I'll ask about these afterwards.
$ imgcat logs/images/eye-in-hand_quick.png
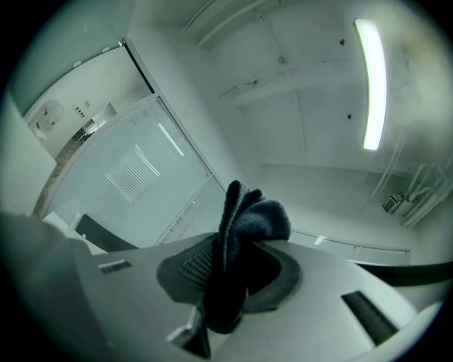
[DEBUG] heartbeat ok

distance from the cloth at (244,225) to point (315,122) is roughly 2.11 m
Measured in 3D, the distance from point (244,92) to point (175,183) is 1.79 m.
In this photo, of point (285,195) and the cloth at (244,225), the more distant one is point (285,195).
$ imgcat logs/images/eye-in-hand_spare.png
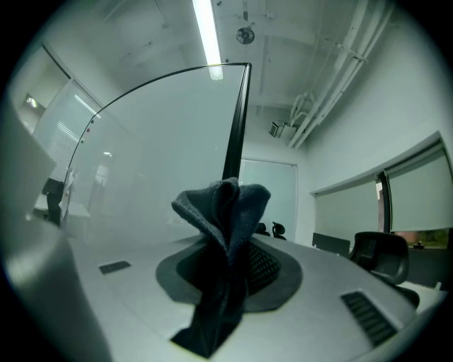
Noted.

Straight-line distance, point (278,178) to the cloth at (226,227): 2.22 m.
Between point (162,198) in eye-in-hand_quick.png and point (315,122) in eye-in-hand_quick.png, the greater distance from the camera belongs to point (315,122) in eye-in-hand_quick.png.
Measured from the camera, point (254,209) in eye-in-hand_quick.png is 0.09 m away.
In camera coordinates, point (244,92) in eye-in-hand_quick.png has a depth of 1.50 m.
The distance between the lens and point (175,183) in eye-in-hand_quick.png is 1.23 m.
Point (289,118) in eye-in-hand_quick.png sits 1.54 m from the camera.
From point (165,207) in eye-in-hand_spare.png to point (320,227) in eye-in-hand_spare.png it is 2.39 m.
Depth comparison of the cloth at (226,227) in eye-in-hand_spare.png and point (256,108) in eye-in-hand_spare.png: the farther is point (256,108) in eye-in-hand_spare.png.
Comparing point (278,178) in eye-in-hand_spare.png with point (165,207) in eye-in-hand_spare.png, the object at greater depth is point (278,178) in eye-in-hand_spare.png.
